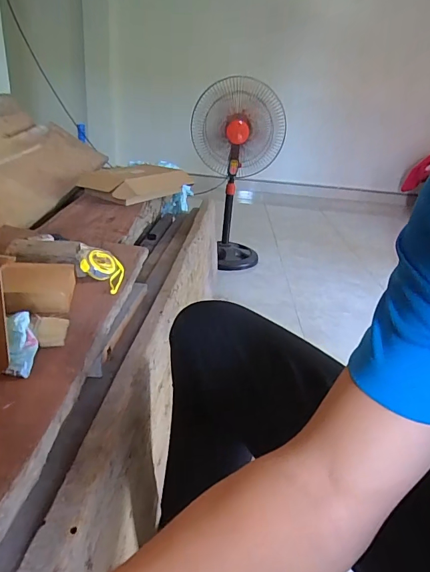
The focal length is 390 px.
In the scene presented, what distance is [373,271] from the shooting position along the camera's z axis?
6.784ft

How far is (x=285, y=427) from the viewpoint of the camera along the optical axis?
533 mm

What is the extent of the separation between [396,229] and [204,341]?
2.402 metres

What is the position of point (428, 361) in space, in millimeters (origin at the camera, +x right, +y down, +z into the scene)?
(129, 45, 233)

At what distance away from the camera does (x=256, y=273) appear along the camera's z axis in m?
1.911

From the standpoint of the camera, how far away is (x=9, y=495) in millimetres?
347

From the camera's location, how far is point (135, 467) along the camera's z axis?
0.661 meters

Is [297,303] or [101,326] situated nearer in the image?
[101,326]

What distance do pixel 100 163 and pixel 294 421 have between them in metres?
1.417

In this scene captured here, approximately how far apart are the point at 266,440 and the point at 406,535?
223mm

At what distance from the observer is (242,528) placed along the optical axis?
0.240m

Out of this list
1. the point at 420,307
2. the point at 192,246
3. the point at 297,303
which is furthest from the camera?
the point at 297,303

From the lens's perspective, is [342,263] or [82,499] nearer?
[82,499]

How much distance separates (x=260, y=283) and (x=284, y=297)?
14.5 cm

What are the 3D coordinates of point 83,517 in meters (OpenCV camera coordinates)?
(-0.136, 0.239, 0.399)

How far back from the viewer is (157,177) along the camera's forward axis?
128.0cm

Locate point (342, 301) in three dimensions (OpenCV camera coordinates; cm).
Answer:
(57.3, 7.0, 173.5)

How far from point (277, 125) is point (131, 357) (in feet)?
4.237

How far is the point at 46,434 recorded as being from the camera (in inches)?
16.26

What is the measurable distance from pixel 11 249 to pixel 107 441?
1.436 feet

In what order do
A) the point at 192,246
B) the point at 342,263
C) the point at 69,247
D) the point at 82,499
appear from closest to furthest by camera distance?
1. the point at 82,499
2. the point at 69,247
3. the point at 192,246
4. the point at 342,263

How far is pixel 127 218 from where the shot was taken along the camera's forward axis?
1.115 metres

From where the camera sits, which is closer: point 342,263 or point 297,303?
point 297,303
